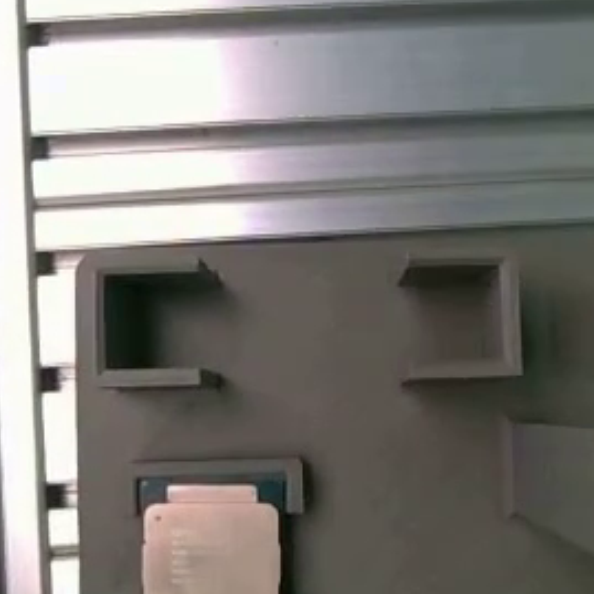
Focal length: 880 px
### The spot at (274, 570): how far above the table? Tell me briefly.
Measured up from the table, the spot at (274, 570) is at 0.6 inches.

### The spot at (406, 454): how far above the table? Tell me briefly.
Relative to the table, the height of the spot at (406, 454) is 0.0 inches.

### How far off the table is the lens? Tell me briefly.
The lens's height over the table is 11.7 inches.

